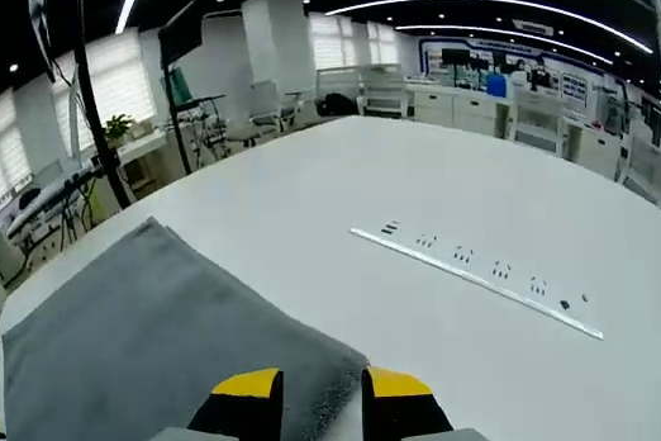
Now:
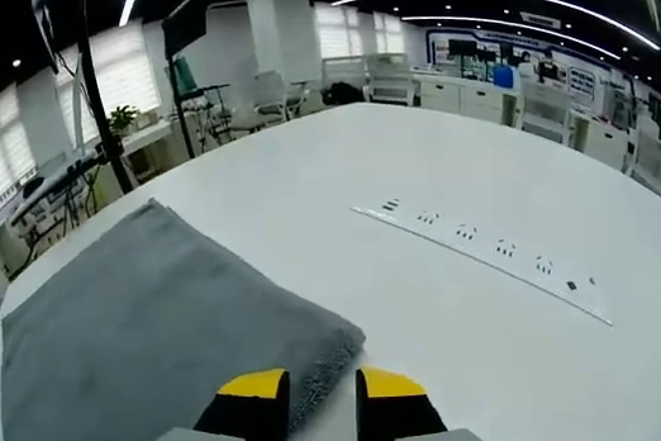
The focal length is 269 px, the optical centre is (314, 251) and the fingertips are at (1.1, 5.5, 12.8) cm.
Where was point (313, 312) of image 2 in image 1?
[315, 338]
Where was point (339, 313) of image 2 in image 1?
[341, 340]
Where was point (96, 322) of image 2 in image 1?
[100, 343]
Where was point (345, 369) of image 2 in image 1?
[352, 395]
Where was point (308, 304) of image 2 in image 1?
[310, 331]
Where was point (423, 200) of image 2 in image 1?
[420, 222]
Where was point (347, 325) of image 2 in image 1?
[351, 351]
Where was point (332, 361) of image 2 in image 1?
[339, 388]
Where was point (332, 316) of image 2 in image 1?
[334, 342]
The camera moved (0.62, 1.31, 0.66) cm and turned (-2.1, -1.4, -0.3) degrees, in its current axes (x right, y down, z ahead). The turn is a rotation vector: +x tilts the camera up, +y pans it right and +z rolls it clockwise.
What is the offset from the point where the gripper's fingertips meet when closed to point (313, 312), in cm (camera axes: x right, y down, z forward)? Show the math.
Match in image 1: (315, 338)
Lens distortion: too large to triangulate
Estimated depth ≈ 17.5 cm
Right of the camera = (x - centre x) × depth / focal length = (313 - 314) × 17.5 / 269 = -0.1 cm
Down from the camera = (y - centre y) × depth / focal length = (312 - 251) × 17.5 / 269 = 4.0 cm
From the fingertips = (right, down, depth) - fingertips = (-0.1, 4.0, 17.5) - (1.1, 5.5, 12.8) = (-1.2, -1.5, 4.7) cm
Between the fingers? no
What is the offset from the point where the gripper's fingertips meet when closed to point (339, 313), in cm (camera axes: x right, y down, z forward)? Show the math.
Match in image 1: (341, 340)
Lens distortion: too large to triangulate
Estimated depth ≈ 18.1 cm
Right of the camera = (x - centre x) × depth / focal length = (339 - 314) × 18.1 / 269 = 1.7 cm
Down from the camera = (y - centre y) × depth / focal length = (313 - 251) × 18.1 / 269 = 4.2 cm
From the fingertips = (right, down, depth) - fingertips = (1.7, 4.2, 18.1) - (1.1, 5.5, 12.8) = (0.6, -1.3, 5.3) cm
Between the fingers? no
